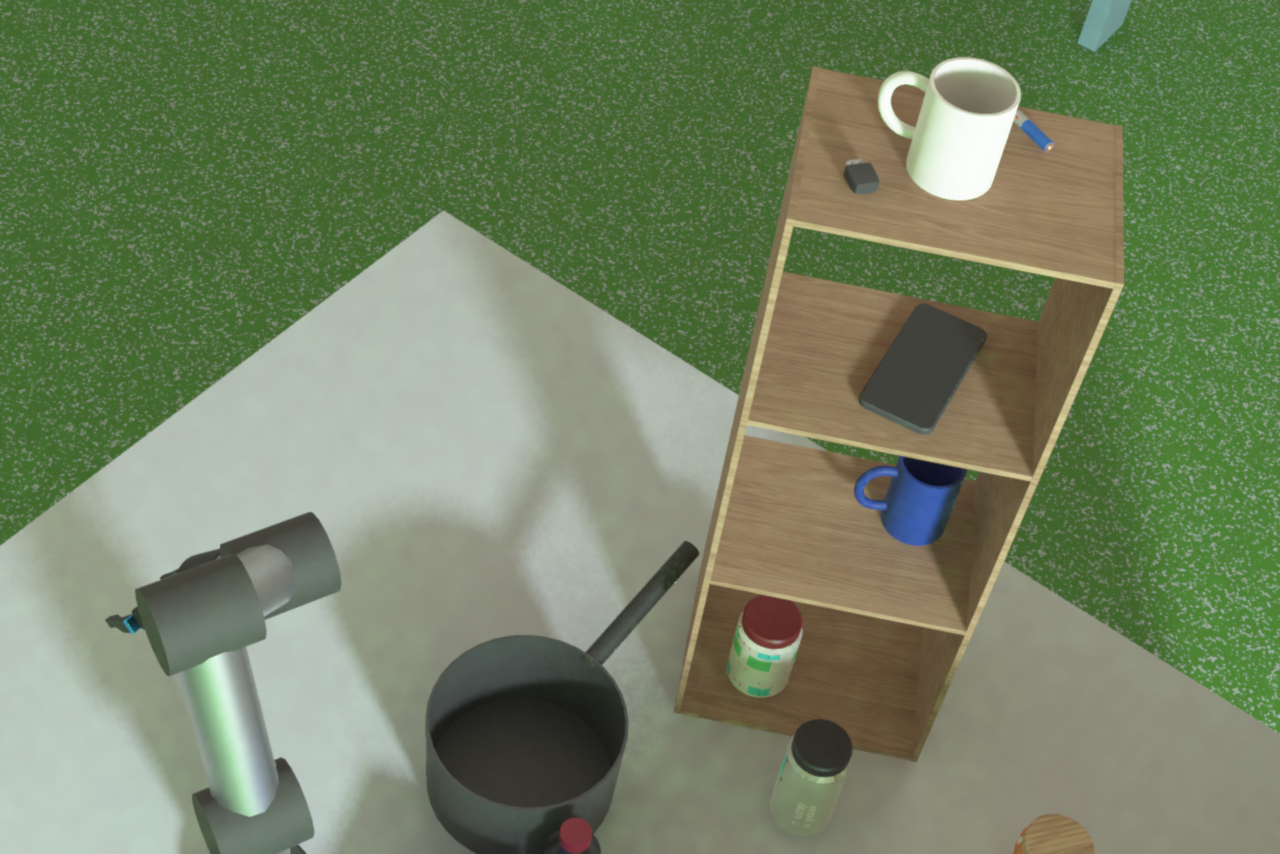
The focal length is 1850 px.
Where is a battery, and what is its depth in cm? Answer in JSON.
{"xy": [1033, 131], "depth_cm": 151.7}
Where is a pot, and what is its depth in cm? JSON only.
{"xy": [532, 731], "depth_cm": 193.7}
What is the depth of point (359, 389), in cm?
222.2
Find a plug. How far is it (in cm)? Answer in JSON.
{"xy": [861, 176], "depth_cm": 145.1}
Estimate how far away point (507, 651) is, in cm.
189.4
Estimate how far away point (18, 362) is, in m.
3.061
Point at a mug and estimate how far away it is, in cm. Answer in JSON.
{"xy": [951, 134], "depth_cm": 141.9}
